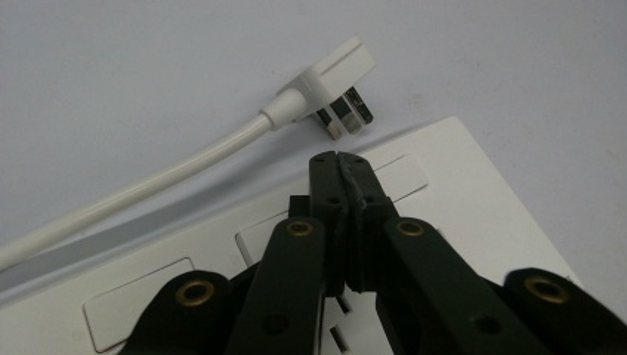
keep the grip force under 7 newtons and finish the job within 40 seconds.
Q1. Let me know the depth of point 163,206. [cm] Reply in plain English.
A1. The distance between the lens and point 163,206 is 12.6 cm.

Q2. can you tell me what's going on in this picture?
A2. a dark gripper is reaching in from the bottom of the view, over a flat white power strip on a pale surface. a white plug with metal prongs lies just beyond the strip, with its thick cord running off to the left.

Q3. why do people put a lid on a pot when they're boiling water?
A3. the lid keeps heat in, so the water boils faster.

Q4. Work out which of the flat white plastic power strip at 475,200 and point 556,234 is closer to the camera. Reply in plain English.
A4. For the flat white plastic power strip at 475,200 versus point 556,234, closer to the camera is the flat white plastic power strip at 475,200.

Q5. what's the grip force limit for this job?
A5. the grip force has to stay under 7 newtons.

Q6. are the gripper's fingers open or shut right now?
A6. they look shut, with the tips pressed together.

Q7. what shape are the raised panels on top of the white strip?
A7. rectangles with rounded corners

